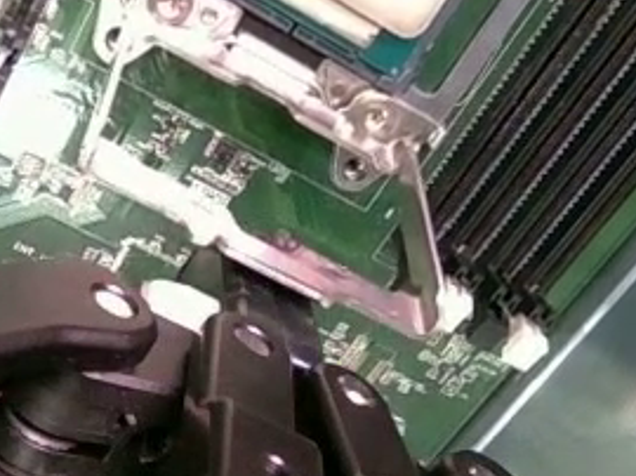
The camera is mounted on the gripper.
[request] Depth estimate for the silver cpu cover seen at <352, 128>, please. [centimeters] Use a full sentence.
[reply] The silver cpu cover seen at <352, 128> is at a depth of 19.5 centimeters.
[request] I want to know how far the silver cpu cover seen at <352, 128> is from point <97, 474>. [centimeters] Use a full sentence.
[reply] The distance separating the silver cpu cover seen at <352, 128> and point <97, 474> is roughly 10.5 centimeters.
[request] Point <465, 439> is how far from the camera? [centimeters] Tell me briefly.
[reply] Looking through the camera, point <465, 439> is about 23.7 centimeters away.
[request] How far from the camera would you say point <97, 474> is? [centimeters] Tell me briefly.
[reply] By my estimate, point <97, 474> is 10.9 centimeters from the camera.
[request] how far is it point <154, 375> to point <253, 222>
[centimeters] Tell me briefly.
[reply] The distance of point <154, 375> from point <253, 222> is about 9.5 centimeters.
[request] How far back from the lens is point <206, 57>? [centimeters] Tell me briefly.
[reply] The distance between the lens and point <206, 57> is 18.4 centimeters.
[request] Depth reading at point <253, 222>? [centimeters] Tell me briefly.
[reply] The distance between the lens and point <253, 222> is 20.6 centimeters.
[request] Point <126, 203> vs point <154, 375>: is the first one farther from the camera? (yes/no)
[reply] yes
